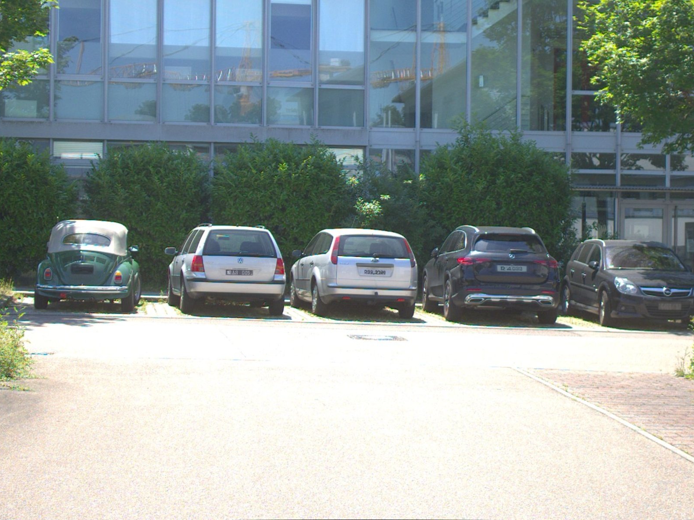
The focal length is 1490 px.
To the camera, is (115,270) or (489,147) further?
(489,147)

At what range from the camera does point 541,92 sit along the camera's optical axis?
36270 millimetres

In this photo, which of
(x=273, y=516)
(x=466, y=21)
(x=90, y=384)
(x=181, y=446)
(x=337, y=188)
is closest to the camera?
(x=273, y=516)

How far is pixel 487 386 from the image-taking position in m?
14.6

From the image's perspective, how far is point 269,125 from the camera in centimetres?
3418

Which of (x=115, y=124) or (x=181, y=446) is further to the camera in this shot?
(x=115, y=124)

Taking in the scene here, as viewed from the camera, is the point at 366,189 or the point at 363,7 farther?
the point at 363,7

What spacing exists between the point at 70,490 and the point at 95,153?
1010 inches

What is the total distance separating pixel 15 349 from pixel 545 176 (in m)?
18.4

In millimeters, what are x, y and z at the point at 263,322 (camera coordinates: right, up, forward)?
(-1302, -954, 23008)

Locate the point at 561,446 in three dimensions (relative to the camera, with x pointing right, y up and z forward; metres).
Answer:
(1.53, -1.32, 10.59)

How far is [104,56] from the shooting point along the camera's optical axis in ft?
111

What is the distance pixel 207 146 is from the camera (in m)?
34.9

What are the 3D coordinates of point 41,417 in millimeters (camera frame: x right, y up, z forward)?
(-2410, -1235, 11742)

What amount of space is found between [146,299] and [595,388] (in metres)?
11.0

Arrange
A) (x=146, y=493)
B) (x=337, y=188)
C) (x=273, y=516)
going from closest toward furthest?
(x=273, y=516), (x=146, y=493), (x=337, y=188)

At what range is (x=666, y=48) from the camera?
2743cm

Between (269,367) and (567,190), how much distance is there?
652 inches

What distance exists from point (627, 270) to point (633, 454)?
15.6 m

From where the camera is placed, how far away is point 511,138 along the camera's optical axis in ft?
106

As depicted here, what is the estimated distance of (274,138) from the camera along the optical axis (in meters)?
34.1

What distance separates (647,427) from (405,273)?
13095 mm

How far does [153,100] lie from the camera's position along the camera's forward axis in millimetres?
33871
